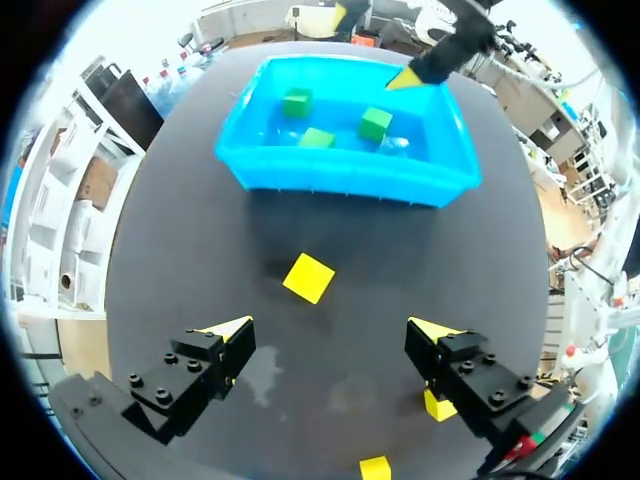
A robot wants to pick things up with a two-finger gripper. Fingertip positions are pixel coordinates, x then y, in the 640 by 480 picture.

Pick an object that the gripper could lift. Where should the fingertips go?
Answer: [[285, 264], [335, 295]]

